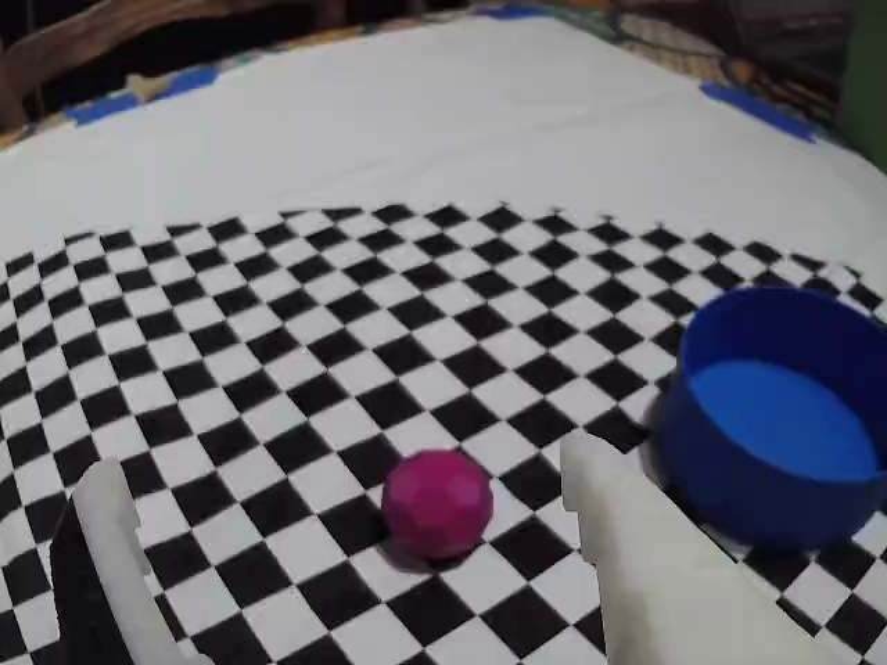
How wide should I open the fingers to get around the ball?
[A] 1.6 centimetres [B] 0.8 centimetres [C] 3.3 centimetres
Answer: C
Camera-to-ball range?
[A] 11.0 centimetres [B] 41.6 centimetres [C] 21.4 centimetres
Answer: C
